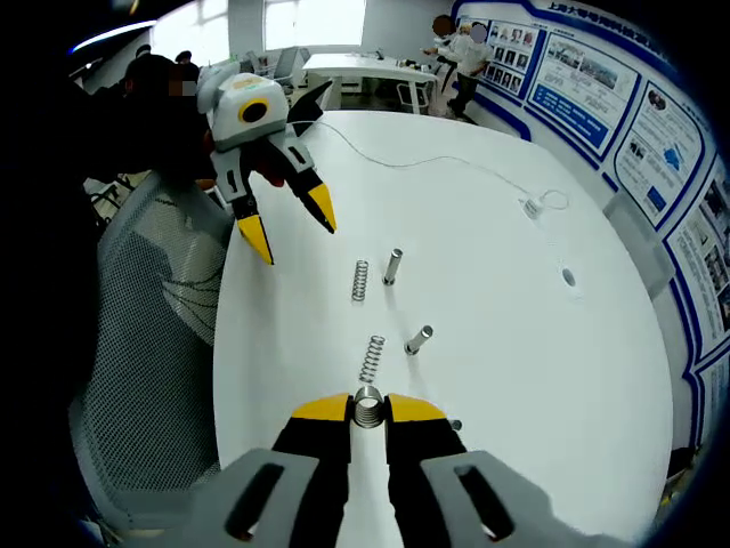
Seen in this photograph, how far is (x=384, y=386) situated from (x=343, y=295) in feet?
0.39

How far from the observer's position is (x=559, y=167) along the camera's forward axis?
696 mm

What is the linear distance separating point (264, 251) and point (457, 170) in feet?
1.55

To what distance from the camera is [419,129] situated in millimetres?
597

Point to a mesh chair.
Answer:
[149,331]

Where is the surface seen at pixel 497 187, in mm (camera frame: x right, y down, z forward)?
(299, -219, 474)

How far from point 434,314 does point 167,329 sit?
1.102 ft

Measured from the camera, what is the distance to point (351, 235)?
34.3 centimetres

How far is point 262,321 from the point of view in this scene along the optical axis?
26.3cm

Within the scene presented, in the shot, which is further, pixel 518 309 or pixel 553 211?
pixel 553 211

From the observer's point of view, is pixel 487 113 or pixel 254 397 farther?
pixel 487 113

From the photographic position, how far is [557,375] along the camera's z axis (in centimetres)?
25.4

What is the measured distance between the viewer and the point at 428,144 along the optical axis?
0.54 meters

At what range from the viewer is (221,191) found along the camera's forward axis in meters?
0.18

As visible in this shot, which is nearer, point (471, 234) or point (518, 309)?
point (518, 309)

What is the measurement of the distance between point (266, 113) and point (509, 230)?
16.98 inches

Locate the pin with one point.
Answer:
[455, 426]

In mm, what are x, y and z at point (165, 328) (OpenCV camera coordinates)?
(-247, 56, 211)

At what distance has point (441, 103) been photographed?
6.080ft
